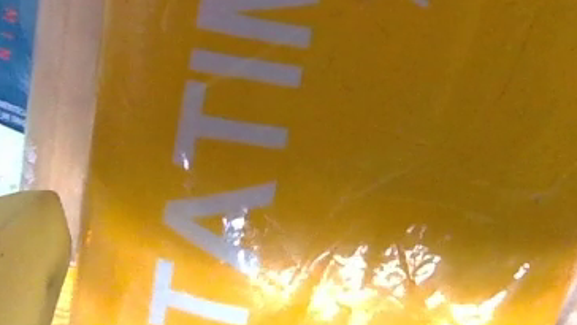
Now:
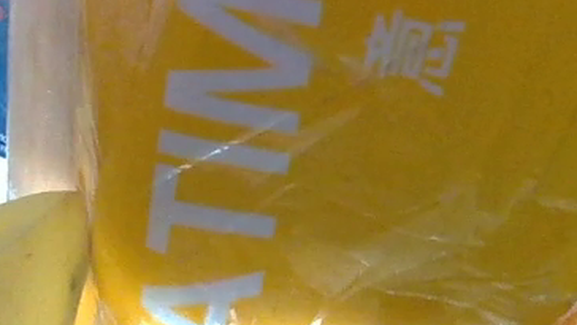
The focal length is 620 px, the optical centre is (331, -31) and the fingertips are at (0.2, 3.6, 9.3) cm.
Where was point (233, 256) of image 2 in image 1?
[249, 166]
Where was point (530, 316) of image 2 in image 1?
[503, 213]
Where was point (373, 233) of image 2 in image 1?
[370, 138]
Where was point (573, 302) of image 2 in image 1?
[540, 199]
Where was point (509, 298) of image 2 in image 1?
[485, 198]
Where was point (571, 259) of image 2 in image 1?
[538, 158]
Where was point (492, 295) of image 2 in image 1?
[471, 195]
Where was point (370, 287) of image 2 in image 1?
[368, 192]
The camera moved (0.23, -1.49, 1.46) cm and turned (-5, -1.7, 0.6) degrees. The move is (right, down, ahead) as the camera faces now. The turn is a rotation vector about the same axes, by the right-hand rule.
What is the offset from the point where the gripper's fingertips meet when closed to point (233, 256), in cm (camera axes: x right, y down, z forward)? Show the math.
In image 1: (249, 166)
Lens distortion: small
Corrected for the turn = (249, 166) rotated by (5, 1.7, -0.6) degrees = (271, 108)
Parallax in y = 108 - 256 = -148 px
Pixels from centre = 108 - (-31) = 139 px
Depth = (focal length * move down - pixels from centre * move ahead) / parallax = (620 * (-1.49) - 139 * 1.46) / (-148) = (-923.8 - 202.94) / (-148) = -1126.74 / (-148) = 7.6 cm
Right of the camera = (x - centre x) * depth / focal length = (233 - 331) * 7.6 / 620 = -1.2 cm
Down from the camera = (y - centre y) * depth / focal length = (256 - (-31)) * 7.6 / 620 = 3.5 cm
Offset = (right, down, depth) - fingertips = (-1.2, 3.5, 7.6) - (0.2, 3.6, 9.3) = (-1.4, -0.1, -1.7) cm
Between the fingers? yes
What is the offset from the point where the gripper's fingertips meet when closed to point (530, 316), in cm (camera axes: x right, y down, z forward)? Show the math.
In image 1: (503, 213)
Lens distortion: small
Corrected for the turn = (503, 213) rotated by (5, 1.7, -0.6) degrees = (520, 152)
Parallax in y = 152 - 316 = -164 px
Pixels from centre = 152 - (-31) = 183 px
Depth = (focal length * move down - pixels from centre * move ahead) / parallax = (620 * (-1.49) - 183 * 1.46) / (-164) = (-923.8 - 267.18) / (-164) = -1190.98 / (-164) = 7.3 cm
Right of the camera = (x - centre x) * depth / focal length = (530 - 331) * 7.3 / 620 = 2.3 cm
Down from the camera = (y - centre y) * depth / focal length = (316 - (-31)) * 7.3 / 620 = 4.1 cm
Offset = (right, down, depth) - fingertips = (2.3, 4.1, 7.3) - (0.2, 3.6, 9.3) = (2.1, 0.5, -2.0) cm
Between the fingers? maybe
